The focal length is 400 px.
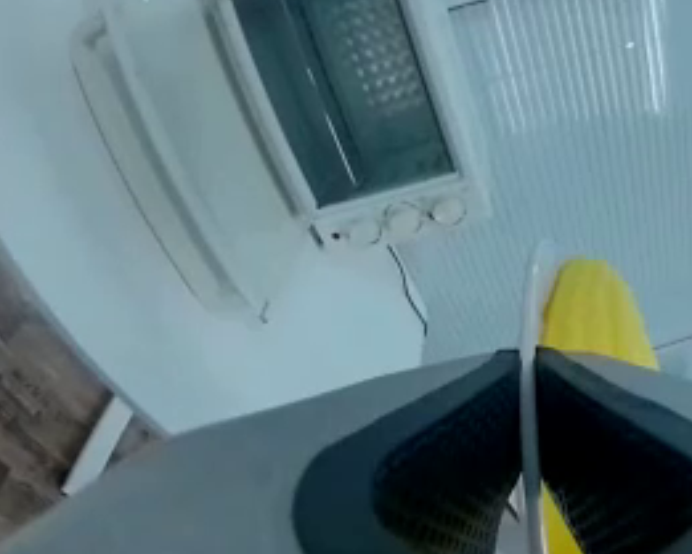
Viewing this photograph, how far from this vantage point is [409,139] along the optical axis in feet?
2.362

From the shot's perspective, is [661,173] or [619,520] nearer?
[619,520]

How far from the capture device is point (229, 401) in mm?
444

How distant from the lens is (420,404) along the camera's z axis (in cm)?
8.8

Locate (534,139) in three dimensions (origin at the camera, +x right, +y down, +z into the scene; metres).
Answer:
(0.353, -0.259, 0.679)

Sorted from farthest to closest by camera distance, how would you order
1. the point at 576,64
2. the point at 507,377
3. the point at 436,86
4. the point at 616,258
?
the point at 616,258 > the point at 576,64 > the point at 436,86 > the point at 507,377

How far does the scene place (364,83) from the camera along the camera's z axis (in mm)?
678

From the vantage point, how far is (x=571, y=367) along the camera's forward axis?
0.092 m

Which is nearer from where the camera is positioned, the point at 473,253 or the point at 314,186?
the point at 314,186

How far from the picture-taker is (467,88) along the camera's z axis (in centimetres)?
65.4

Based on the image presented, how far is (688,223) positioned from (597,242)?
9.10 inches

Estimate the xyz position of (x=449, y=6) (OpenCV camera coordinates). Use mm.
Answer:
(146, -451, 559)

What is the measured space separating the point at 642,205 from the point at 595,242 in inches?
5.59

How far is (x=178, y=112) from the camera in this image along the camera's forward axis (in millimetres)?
423

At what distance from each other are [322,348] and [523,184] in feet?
1.636

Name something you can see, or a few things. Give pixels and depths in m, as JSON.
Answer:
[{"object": "food", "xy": [595, 319], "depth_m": 0.120}]

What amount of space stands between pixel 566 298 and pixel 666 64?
731mm

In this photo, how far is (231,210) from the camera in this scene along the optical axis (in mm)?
489
